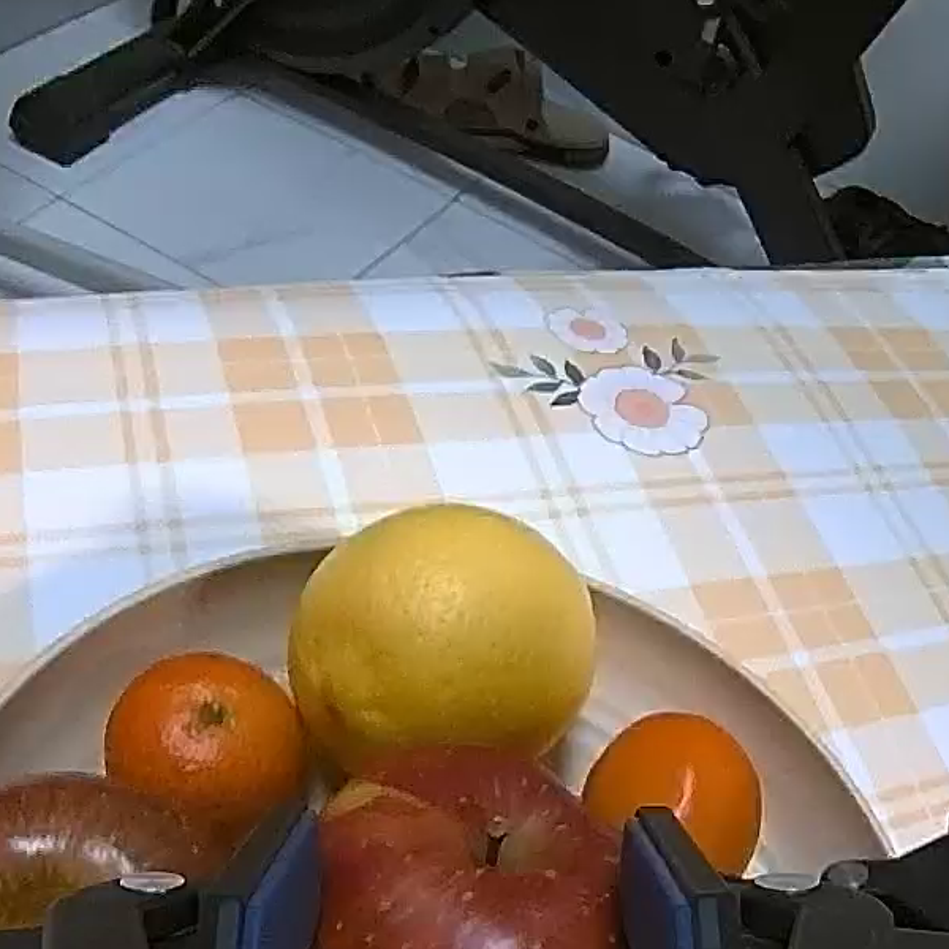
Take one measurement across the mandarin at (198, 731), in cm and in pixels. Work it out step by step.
True span ≈ 3.8 cm
Edges: (124, 688), (303, 793)
Apparent span = √((303 - 124)² + (793 - 688)²) = 208 px
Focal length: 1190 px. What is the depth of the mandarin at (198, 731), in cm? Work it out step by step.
Distance from the camera = focal length × true span / apparent span = 1190 × 3.8 / 208 = 21.7 cm
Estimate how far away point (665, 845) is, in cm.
13.6
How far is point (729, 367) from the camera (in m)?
0.36
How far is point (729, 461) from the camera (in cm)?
33.6
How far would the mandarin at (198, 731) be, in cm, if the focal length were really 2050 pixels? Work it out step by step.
Distance from the camera = focal length × true span / apparent span = 2050 × 3.8 / 208 = 37.5 cm
